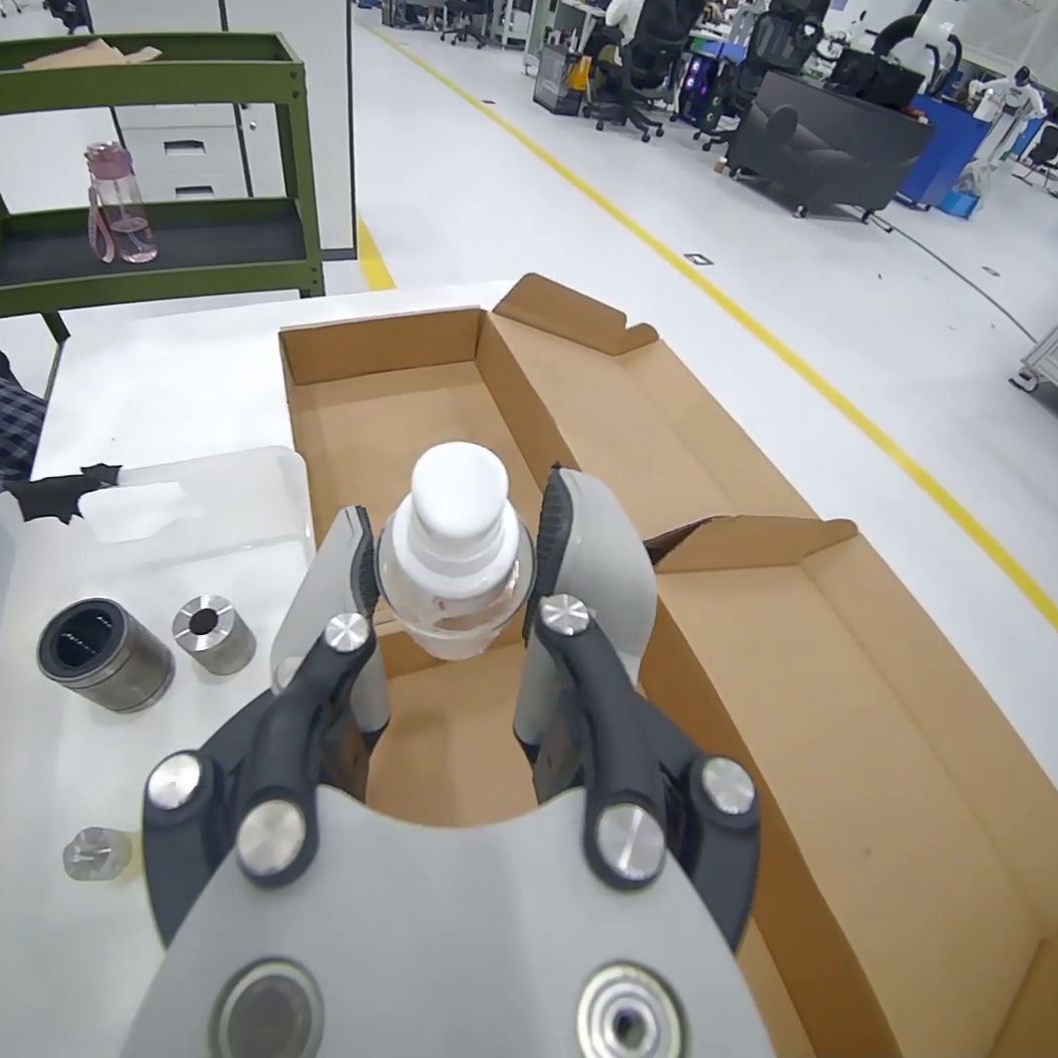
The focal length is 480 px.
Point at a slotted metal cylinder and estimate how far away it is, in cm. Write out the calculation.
Pixel: (214, 632)
Edges: (184, 604), (245, 665)
Span in the image = √((245 − 184)² + (665 − 604)²) = 86 px
Actual span ≈ 5.9 cm
Depth = focal length × actual span / span in the image = 480 × 5.9 / 86 = 32.9 cm
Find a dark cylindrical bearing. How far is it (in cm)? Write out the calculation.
Pixel: (106, 653)
Edges: (48, 622), (168, 686)
Span in the image = √((168 − 48)² + (686 − 622)²) = 136 px
Actual span ≈ 8.2 cm
Depth = focal length × actual span / span in the image = 480 × 8.2 / 136 = 28.9 cm
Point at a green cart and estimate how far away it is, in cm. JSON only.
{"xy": [88, 86], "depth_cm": 62.1}
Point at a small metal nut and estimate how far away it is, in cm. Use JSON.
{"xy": [94, 853], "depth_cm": 23.4}
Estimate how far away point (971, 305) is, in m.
2.479
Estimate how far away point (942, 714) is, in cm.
34.6
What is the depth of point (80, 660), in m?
0.291
